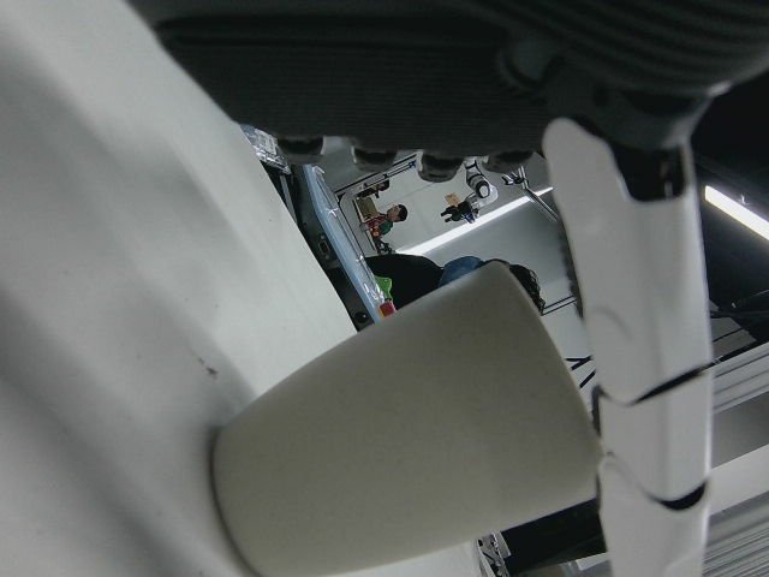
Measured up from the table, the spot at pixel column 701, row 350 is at 11.7 cm.
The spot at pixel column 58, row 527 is 0.0 cm above the table.
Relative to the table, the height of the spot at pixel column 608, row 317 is 10.6 cm.
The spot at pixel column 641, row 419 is 10.6 cm above the table.
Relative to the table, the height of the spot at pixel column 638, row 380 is 10.7 cm.
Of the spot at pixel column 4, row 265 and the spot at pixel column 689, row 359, the spot at pixel column 4, row 265 is lower.
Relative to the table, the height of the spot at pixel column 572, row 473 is 9.6 cm.
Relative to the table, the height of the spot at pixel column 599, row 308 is 10.6 cm.
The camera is 8.1 cm above the table.
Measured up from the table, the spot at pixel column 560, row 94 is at 11.0 cm.
